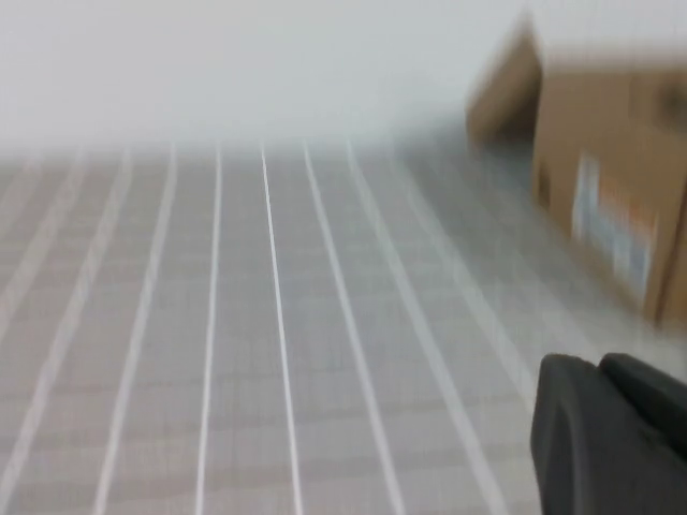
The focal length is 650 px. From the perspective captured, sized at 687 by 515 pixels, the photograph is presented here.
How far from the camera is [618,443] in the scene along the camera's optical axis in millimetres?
78

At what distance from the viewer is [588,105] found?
0.493 metres

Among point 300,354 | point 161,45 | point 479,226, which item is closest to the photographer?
point 300,354

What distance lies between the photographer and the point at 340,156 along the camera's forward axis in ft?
2.368

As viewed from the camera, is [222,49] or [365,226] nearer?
[365,226]

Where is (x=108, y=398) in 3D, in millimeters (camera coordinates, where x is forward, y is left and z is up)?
(381, 134, -77)

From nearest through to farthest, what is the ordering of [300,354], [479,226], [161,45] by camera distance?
1. [300,354]
2. [479,226]
3. [161,45]

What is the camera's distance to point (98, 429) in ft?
1.180

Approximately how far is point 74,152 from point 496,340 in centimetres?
53.2

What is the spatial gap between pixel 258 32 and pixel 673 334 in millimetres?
516

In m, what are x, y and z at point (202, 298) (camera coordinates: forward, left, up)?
(0.472, 0.100, -0.024)

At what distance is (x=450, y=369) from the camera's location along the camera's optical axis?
402 millimetres

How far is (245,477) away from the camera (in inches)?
13.01

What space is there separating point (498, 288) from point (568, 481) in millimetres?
401

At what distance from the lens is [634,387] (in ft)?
0.320

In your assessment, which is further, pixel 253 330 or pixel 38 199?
pixel 38 199

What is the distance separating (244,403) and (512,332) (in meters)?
0.185

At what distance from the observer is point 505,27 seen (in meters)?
0.753

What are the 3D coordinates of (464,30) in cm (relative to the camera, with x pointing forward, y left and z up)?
(74.7, -14.3, 27.1)

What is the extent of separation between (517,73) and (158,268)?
38.4 cm

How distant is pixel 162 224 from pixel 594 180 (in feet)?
1.178

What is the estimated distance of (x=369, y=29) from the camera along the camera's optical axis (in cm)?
73.1

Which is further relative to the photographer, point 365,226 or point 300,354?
point 365,226
